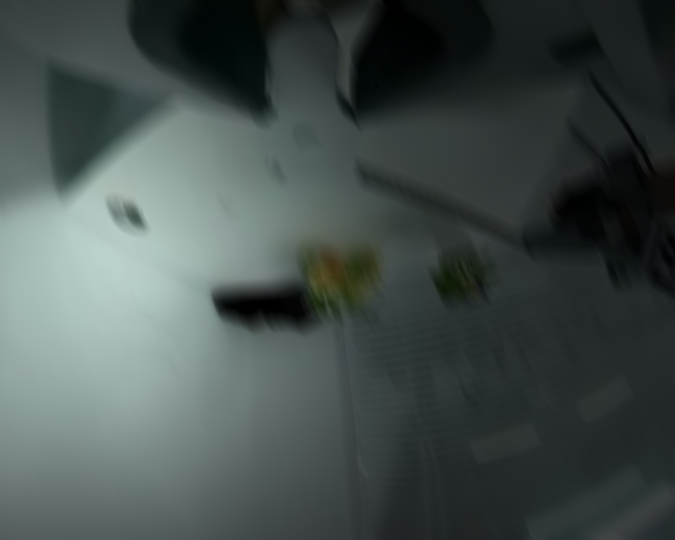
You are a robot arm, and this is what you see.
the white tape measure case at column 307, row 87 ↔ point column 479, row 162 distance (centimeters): 32.6
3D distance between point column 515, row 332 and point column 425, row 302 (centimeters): 25.1
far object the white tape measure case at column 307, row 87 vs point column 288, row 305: point column 288, row 305
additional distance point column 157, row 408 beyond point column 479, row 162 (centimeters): 6.0
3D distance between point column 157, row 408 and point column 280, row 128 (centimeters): 54.5
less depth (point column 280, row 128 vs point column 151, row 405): point column 280, row 128
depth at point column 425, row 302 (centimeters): 64.6
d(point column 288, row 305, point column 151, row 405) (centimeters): 40.5
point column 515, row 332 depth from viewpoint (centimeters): 54.4
